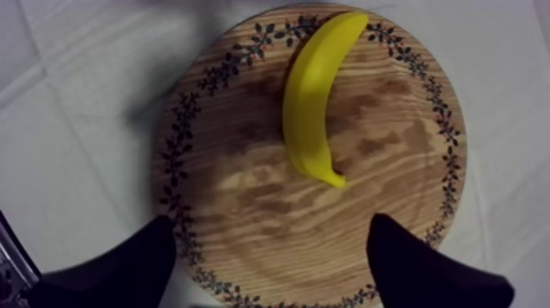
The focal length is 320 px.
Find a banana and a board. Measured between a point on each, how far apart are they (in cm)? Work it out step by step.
Banana: pixel (315, 98), depth ≈ 22.9 cm
Board: pixel (270, 214), depth ≈ 27.8 cm
Offset in the image plane ≈ 9.9 cm
Depth offset = 27.8 - 22.9 = 4.9 cm
Total distance = √(offset in the image plane² + depth offset²) = √(9.9² + 4.9²) = 11.0 cm
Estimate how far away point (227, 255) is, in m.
0.275
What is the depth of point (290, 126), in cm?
24.1
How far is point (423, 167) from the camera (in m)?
0.294
